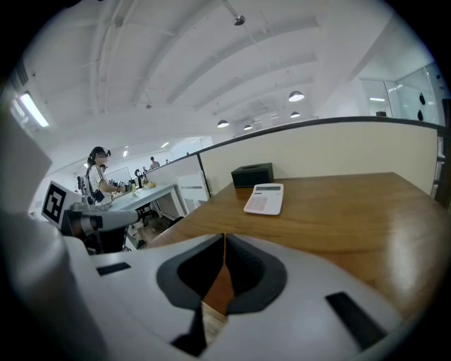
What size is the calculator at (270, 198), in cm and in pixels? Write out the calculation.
Physical span ≈ 12.1 cm
Edge pixels: (250, 195), (283, 201)
Span in the image = sqrt((283 - 250)^2 + (201 - 195)^2) = 34 px
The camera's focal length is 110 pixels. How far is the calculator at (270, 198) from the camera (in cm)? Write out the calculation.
Depth = focal length * physical span / span in the image = 110 * 12.1 / 34 = 39.1 cm
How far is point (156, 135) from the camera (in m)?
3.32
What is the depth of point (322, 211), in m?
0.24
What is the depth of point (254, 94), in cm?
344.9
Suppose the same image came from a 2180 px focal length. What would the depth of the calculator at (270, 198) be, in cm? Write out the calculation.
Depth = focal length * physical span / span in the image = 2180 * 12.1 / 34 = 775.8 cm
